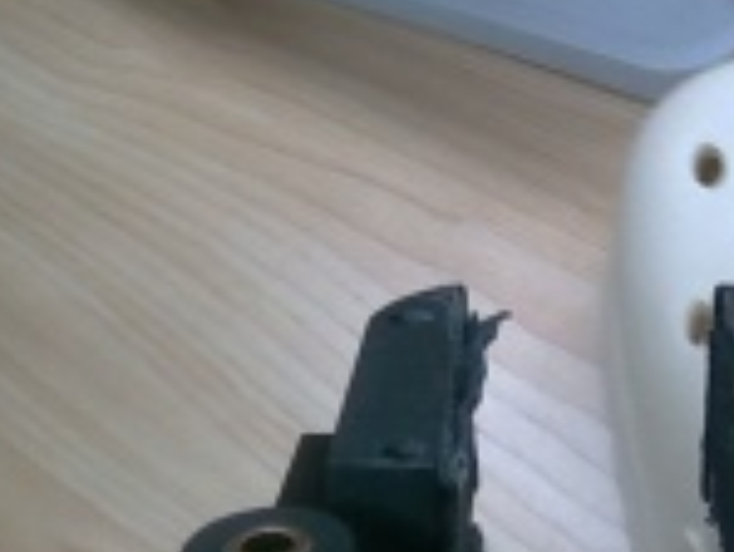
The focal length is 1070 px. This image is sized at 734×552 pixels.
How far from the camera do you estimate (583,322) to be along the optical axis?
259 millimetres

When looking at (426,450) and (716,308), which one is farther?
(716,308)

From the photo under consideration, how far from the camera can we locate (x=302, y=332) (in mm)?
286

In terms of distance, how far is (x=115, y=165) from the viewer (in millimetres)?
350

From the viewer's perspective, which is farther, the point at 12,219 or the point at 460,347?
the point at 12,219

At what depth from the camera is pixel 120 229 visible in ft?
1.09

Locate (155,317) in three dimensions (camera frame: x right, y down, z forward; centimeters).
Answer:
(-5.7, 1.2, 30.6)

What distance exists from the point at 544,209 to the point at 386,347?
196mm

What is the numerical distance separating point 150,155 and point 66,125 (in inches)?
1.57

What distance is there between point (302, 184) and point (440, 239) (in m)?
0.05

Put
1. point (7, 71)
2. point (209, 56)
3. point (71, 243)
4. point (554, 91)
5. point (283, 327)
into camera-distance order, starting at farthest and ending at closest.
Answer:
point (7, 71), point (209, 56), point (71, 243), point (554, 91), point (283, 327)

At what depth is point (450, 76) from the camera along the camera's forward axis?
32.7cm

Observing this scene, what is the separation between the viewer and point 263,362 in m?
0.28

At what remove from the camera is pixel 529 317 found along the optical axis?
26.6 centimetres

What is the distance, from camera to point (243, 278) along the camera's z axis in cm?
30.4

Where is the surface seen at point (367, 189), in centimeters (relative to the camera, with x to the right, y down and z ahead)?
(0.1, -2.4, 31.0)

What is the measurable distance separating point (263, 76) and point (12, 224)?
9.0cm

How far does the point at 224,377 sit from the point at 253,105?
101 mm

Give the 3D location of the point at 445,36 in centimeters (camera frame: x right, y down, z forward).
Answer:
(2.6, -7.5, 33.9)

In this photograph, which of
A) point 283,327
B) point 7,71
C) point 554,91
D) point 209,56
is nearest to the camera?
point 283,327

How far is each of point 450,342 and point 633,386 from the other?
0.09 metres

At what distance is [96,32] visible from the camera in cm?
39.7

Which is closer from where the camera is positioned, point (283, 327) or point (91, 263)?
point (283, 327)
